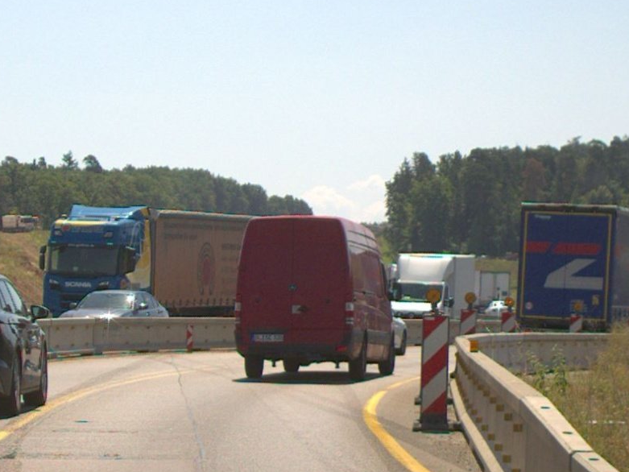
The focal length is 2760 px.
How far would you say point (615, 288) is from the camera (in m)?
73.2

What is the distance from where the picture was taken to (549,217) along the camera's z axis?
73632 millimetres

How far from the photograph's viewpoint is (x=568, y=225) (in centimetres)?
7362

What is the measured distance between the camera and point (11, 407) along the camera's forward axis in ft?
96.6

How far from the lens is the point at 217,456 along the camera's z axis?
2327 cm

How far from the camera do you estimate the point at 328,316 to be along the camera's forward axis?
43468 millimetres

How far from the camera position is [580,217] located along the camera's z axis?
73.6m

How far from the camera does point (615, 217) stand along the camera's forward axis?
73349 millimetres

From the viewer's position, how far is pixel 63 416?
29693 millimetres
